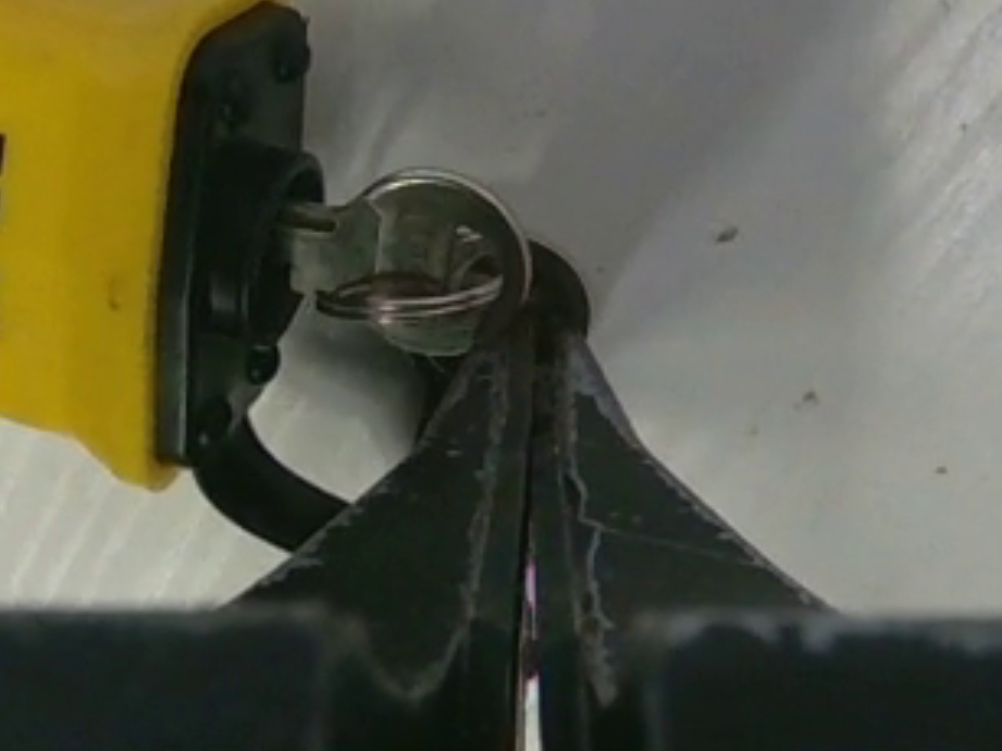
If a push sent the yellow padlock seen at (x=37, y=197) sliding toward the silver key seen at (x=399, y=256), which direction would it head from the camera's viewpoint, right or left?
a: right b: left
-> a: right
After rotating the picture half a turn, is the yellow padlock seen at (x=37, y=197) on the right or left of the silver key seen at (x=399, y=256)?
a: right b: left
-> a: right
